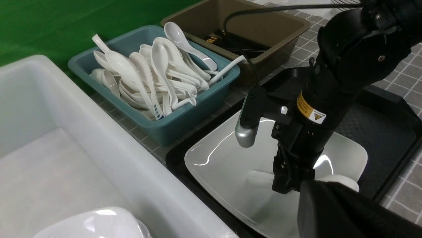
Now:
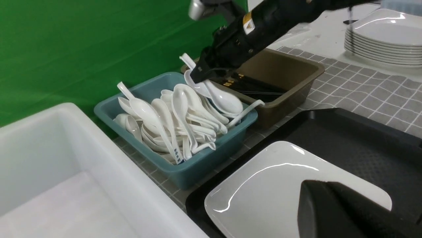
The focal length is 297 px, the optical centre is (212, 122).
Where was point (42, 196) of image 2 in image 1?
[17, 153]
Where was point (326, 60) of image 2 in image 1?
[312, 18]
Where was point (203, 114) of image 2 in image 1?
[184, 69]
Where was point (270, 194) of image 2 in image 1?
[250, 150]
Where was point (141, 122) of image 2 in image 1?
[118, 77]
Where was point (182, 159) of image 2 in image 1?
[161, 115]
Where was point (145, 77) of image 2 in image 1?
[123, 30]
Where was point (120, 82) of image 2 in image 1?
[96, 35]
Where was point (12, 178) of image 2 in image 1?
out of view
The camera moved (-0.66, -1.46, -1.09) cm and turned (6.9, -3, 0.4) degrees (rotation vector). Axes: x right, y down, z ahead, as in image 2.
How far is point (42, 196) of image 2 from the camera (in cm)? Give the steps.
In image 1: (17, 153)
Lens distortion: small
Without the rotation = (17, 153) rotated by (-6.9, 3, -0.4) degrees = (35, 189)
Parallax in x = 35 - 42 = -7 px, too small to triangulate
Estimated depth ≈ 58.0 cm
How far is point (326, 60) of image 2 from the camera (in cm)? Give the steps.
In image 1: (312, 18)
Lens distortion: small
Without the rotation = (312, 18) rotated by (-6.9, 3, -0.4) degrees = (325, 54)
Parallax in y = 54 - 60 = -6 px, too small to triangulate
Estimated depth ≈ 92.2 cm
